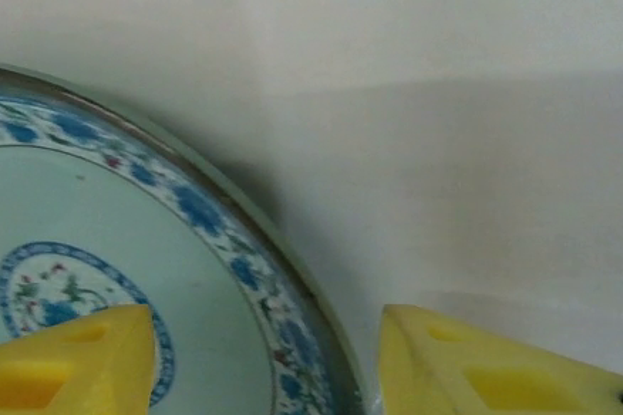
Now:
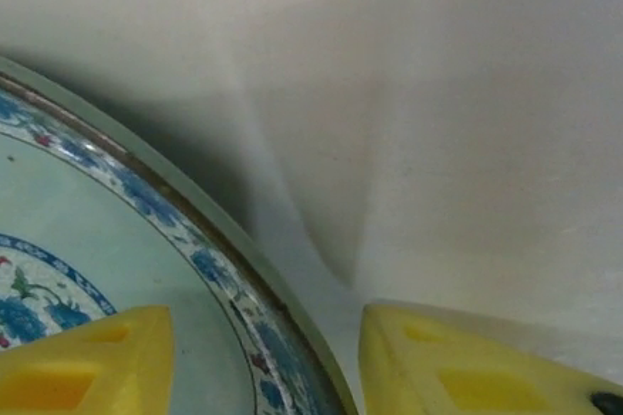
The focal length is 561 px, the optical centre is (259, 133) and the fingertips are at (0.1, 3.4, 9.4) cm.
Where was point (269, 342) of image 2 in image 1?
[291, 337]
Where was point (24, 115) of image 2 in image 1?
[100, 141]
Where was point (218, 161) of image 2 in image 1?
[271, 184]
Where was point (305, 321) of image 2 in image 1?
[328, 310]
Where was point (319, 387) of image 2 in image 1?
[337, 371]
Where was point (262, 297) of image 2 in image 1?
[292, 292]
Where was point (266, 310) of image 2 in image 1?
[293, 305]
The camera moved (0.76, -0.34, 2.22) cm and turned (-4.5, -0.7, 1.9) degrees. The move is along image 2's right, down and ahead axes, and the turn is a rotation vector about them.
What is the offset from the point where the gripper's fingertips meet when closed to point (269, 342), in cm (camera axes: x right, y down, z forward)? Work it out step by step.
Same point in image 1: (291, 337)
Lens distortion: small
Without the rotation = (291, 337) rotated by (4.5, 0.7, -1.9) degrees = (303, 287)
Parallax in y = 287 - 342 = -55 px
Pixels from centre = 287 - 133 = 154 px
Depth = (focal length * move down - pixels from centre * move ahead) / parallax = (561 * (-0.34) - 154 * 2.22) / (-55) = (-190.74 - 341.88) / (-55) = -532.62 / (-55) = 9.7 cm
Right of the camera = (x - centre x) * depth / focal length = (269 - 259) * 9.7 / 561 = 0.2 cm
Down from the camera = (y - centre y) * depth / focal length = (342 - 133) * 9.7 / 561 = 3.6 cm
Offset = (right, down, depth) - fingertips = (0.2, 3.6, 9.7) - (0.1, 3.4, 9.4) = (0.1, 0.2, 0.3) cm
Between the fingers? yes
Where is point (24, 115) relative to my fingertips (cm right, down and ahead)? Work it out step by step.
Same point in image 1: (100, 141)
Lens distortion: small
Without the rotation = (100, 141) rotated by (4.5, 0.7, -1.9) degrees = (107, 102)
Parallax in x = 107 - 24 = 83 px
Pixels from centre = 107 - 259 = -152 px
Depth = (focal length * move right - pixels from centre * move ahead) / parallax = (561 * 0.76 - (-152) * 2.22) / 83 = (426.36 - (-337.44)) / 83 = 763.8 / 83 = 9.2 cm
Right of the camera = (x - centre x) * depth / focal length = (24 - 259) * 9.2 / 561 = -3.9 cm
Down from the camera = (y - centre y) * depth / focal length = (115 - 133) * 9.2 / 561 = -0.3 cm
Offset = (right, down, depth) - fingertips = (-3.9, -0.3, 9.2) - (0.1, 3.4, 9.4) = (-4.0, -3.7, -0.2) cm
Between the fingers? no
